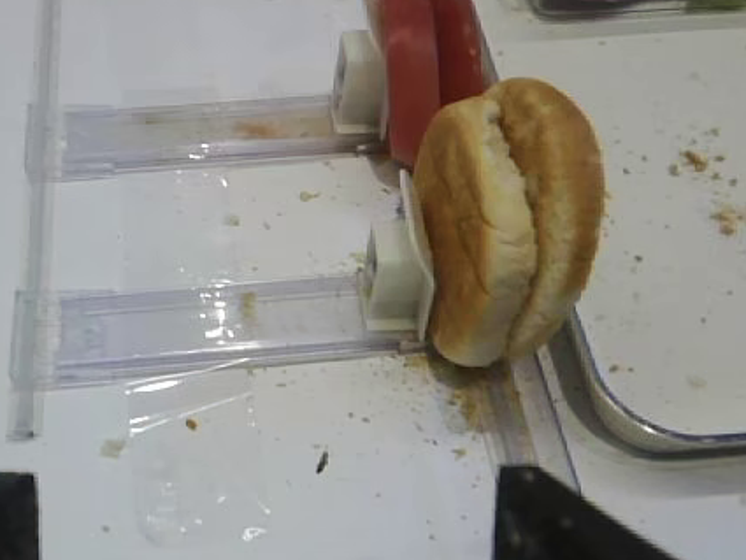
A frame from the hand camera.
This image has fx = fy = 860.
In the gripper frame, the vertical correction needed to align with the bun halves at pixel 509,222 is 8 millimetres up.
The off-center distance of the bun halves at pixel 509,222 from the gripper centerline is 72 millimetres to the right.
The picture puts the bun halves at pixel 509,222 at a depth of 248 millimetres.
